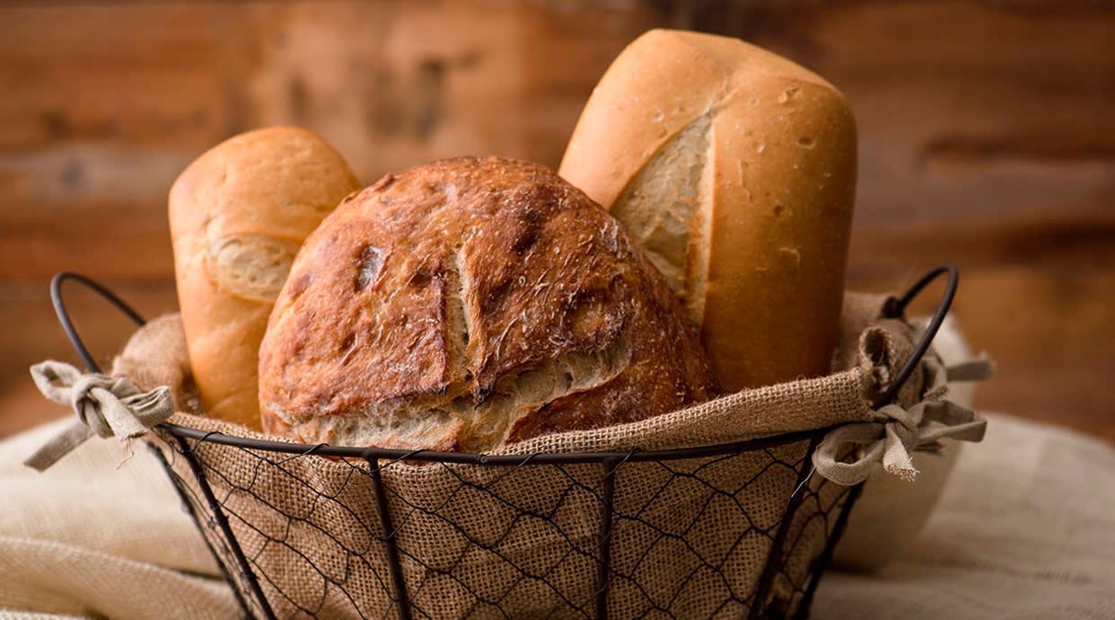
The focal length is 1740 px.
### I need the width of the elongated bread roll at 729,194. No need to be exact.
12 cm

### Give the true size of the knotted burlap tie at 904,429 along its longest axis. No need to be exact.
9 cm

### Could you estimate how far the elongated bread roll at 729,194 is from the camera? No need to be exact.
84 cm

